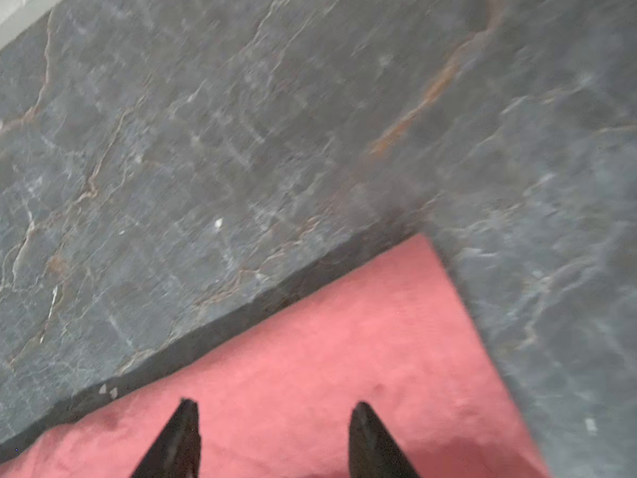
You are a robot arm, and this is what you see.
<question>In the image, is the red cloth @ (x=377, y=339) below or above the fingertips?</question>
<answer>Above.</answer>
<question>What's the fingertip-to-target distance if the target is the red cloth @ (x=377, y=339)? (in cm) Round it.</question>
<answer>8 cm.</answer>
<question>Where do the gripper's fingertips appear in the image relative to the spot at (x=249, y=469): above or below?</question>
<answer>Above.</answer>
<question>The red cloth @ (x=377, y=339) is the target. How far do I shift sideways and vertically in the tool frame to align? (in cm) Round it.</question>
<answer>Right 5 cm, down 3 cm.</answer>
